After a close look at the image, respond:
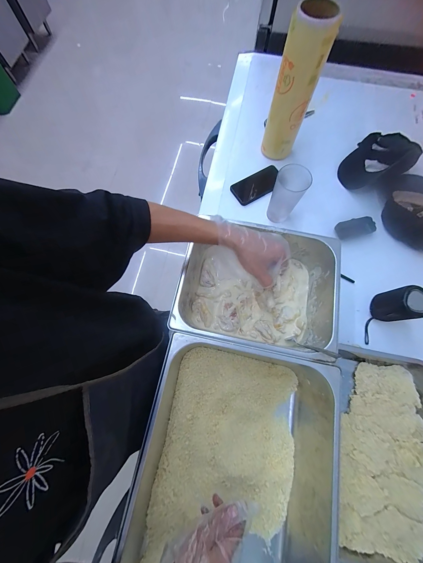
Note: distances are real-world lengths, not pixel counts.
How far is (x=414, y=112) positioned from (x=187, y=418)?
119.9 centimetres

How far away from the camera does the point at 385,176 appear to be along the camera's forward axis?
0.601 meters

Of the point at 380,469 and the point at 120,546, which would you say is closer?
the point at 120,546

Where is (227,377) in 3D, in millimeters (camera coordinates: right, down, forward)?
(35, 207, 459)

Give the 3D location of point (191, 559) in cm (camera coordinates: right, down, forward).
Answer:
(-2.8, 37.6, 28.9)

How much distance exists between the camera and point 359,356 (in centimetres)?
49.8

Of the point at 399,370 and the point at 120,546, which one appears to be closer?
the point at 120,546

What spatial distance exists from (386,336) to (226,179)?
0.619 meters

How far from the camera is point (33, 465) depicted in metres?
0.173

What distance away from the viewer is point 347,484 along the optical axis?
1.414 ft

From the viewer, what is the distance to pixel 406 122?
0.744m

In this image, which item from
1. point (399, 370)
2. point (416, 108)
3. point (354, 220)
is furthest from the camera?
point (416, 108)

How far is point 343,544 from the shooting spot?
394 mm

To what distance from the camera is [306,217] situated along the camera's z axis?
0.630 meters

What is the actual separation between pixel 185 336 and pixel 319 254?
0.348 m

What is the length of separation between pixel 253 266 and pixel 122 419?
31.5 centimetres

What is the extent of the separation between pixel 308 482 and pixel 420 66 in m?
1.262

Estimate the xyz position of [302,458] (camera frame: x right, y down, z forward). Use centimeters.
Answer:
(18.1, 35.2, 42.5)

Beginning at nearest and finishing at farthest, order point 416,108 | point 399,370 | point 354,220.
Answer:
point 399,370 → point 354,220 → point 416,108

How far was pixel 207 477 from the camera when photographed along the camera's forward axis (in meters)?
0.436

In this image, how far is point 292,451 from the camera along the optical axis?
17.82 inches

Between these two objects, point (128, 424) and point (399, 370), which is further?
point (399, 370)

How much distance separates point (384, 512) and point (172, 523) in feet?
1.346
